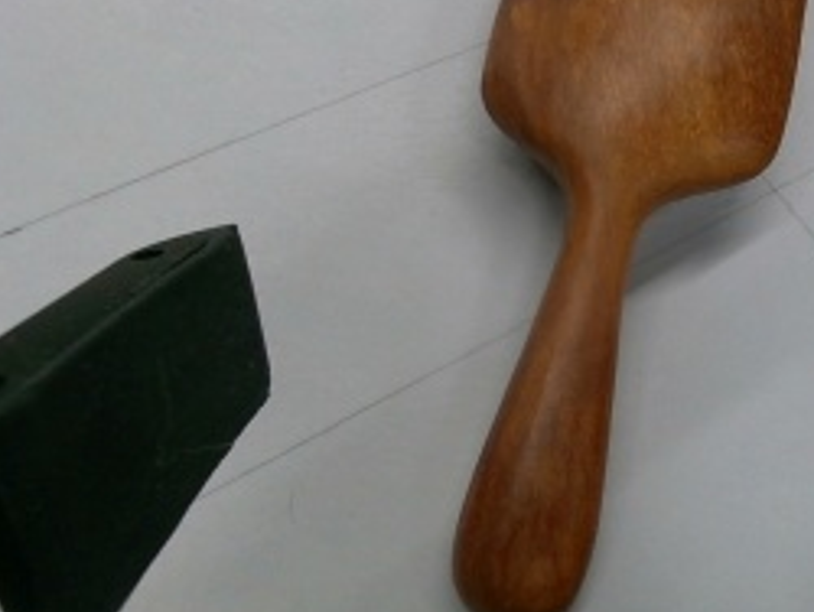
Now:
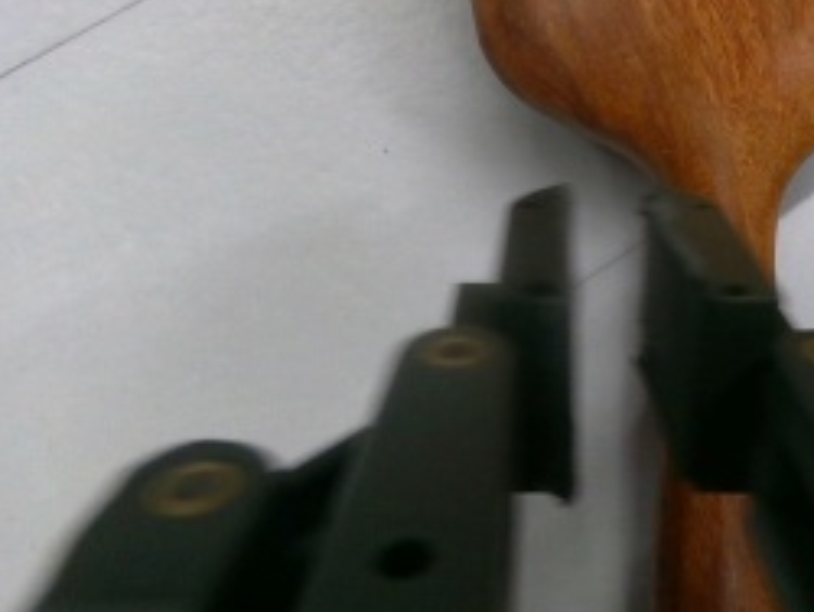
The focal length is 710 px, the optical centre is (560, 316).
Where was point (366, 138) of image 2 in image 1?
[420, 203]
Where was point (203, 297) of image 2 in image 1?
[292, 295]
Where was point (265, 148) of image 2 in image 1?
[351, 206]
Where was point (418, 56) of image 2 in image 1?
[460, 158]
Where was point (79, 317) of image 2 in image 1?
hidden
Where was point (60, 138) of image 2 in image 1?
[217, 194]
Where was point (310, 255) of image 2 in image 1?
[372, 272]
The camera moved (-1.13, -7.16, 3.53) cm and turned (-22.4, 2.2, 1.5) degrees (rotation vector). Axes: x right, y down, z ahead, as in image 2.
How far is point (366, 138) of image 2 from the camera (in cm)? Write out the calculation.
Same point in image 1: (420, 203)
Lens distortion: small
Without the rotation = (420, 203) rotated by (22.4, -2.2, -1.5) degrees = (359, -116)
Parallax in y = -116 - 138 = -254 px
Pixels from centre = -116 - 316 = -432 px
Depth = (focal length × move down - pixels from centre × move ahead) / parallax = (710 × (-7.16) - (-432) × 3.53) / (-254) = (-5083.6 - (-1524.96)) / (-254) = -3558.64 / (-254) = 14.0 cm
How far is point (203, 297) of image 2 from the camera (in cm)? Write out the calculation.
Same point in image 1: (292, 295)
Lens distortion: small
Without the rotation = (292, 295) rotated by (22.4, -2.2, -1.5) degrees = (229, 4)
Parallax in y = 4 - 297 = -293 px
Pixels from centre = 4 - 316 = -312 px
Depth = (focal length × move down - pixels from centre × move ahead) / parallax = (710 × (-7.16) - (-312) × 3.53) / (-293) = (-5083.6 - (-1101.36)) / (-293) = -3982.24 / (-293) = 13.6 cm
